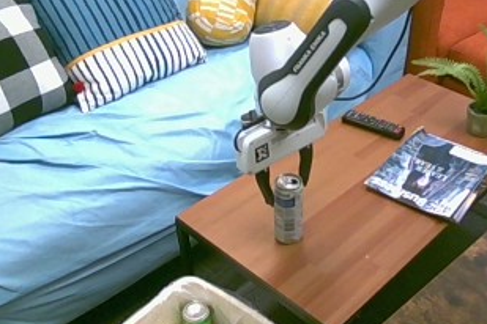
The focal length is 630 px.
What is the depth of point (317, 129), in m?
1.201
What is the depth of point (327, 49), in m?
0.889
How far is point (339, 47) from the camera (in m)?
0.879
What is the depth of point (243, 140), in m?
1.096
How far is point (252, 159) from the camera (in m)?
1.111
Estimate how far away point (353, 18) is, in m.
0.853
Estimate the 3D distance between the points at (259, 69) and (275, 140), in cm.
14.4
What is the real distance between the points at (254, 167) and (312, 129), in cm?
14.5
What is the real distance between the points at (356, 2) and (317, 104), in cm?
18.4
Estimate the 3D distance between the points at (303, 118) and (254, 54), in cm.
16.5
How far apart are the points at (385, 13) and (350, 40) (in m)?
0.059
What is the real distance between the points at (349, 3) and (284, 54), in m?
0.214
